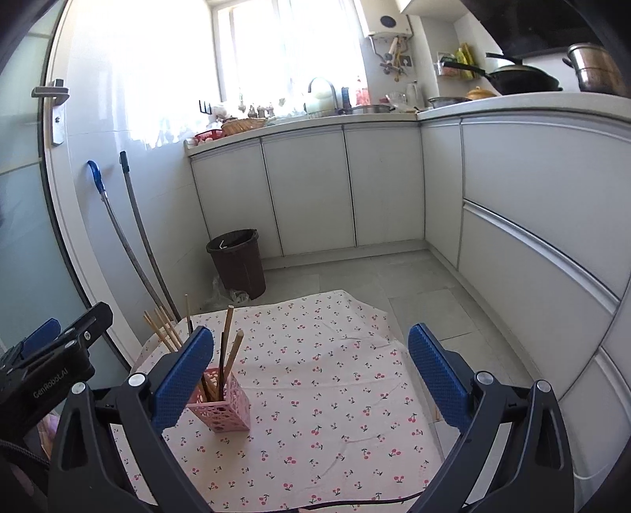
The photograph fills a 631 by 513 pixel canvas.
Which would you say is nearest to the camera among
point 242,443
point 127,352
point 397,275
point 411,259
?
point 242,443

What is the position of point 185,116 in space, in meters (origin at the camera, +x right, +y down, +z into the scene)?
(-0.693, -0.796, 1.039)

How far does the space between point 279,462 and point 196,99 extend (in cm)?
169.2

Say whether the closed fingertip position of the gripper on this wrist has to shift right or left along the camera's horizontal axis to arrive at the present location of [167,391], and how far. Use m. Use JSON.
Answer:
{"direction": "left", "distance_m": 0.050}

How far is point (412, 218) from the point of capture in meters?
1.24

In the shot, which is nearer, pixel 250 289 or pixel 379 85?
pixel 250 289

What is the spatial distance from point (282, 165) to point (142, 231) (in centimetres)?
73.6

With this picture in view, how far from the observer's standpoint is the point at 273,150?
109.5 centimetres

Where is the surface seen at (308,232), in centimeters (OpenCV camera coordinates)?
(-1.7, -15.1, 128.8)

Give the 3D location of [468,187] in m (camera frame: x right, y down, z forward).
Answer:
(0.589, -0.275, 0.744)

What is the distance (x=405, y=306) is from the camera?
94.2 centimetres

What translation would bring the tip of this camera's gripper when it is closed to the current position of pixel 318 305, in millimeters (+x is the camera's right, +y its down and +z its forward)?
(18, 75, 476)

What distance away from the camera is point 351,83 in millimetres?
1395

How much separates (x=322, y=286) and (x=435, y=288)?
1.788 ft

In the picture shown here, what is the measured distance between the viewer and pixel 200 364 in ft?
0.29

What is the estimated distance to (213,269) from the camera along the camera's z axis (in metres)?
1.28

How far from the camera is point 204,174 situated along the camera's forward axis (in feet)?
3.75

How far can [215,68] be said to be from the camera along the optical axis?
1.37 m

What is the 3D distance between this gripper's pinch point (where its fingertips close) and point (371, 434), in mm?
291

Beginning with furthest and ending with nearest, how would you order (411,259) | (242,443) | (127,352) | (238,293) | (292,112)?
(292,112)
(411,259)
(238,293)
(127,352)
(242,443)

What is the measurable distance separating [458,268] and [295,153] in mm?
931

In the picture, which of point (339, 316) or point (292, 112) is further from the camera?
point (292, 112)

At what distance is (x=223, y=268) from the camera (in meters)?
1.07

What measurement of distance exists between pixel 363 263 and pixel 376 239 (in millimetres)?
151

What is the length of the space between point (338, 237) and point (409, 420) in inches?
42.25

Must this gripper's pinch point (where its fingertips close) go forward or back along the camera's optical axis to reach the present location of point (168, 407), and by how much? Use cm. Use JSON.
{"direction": "back", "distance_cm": 6.8}
